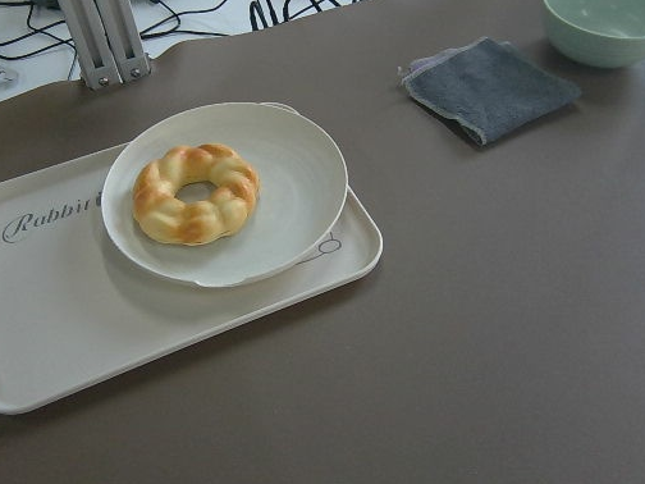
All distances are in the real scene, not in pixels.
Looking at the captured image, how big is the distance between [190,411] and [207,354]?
0.139 ft

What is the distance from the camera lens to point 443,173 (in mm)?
524

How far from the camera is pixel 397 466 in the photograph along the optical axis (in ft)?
1.216

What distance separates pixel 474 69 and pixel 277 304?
1.085ft

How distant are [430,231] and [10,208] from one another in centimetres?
35.6

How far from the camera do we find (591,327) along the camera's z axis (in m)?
0.427

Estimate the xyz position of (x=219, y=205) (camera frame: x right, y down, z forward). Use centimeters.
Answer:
(-8.1, -2.9, 46.7)

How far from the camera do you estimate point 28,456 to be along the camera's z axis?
378mm

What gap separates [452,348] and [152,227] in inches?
9.51

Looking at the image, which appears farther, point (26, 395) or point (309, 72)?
point (309, 72)

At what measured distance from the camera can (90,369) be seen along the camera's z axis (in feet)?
1.354

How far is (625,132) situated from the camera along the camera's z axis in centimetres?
55.1

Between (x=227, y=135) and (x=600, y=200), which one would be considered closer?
(x=600, y=200)

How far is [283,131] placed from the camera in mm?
535

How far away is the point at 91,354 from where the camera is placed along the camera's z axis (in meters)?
0.420

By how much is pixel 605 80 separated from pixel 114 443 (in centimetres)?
55.5

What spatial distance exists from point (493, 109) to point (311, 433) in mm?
348

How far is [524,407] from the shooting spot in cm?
39.2

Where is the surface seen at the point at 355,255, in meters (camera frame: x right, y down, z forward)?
(0.026, 0.010, 0.469)

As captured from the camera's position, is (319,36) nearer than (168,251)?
No

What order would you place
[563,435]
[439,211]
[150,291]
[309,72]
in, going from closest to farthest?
[563,435]
[150,291]
[439,211]
[309,72]

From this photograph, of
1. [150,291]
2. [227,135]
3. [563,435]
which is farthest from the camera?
[227,135]

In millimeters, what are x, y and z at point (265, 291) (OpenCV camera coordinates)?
(-43, 37, 448)
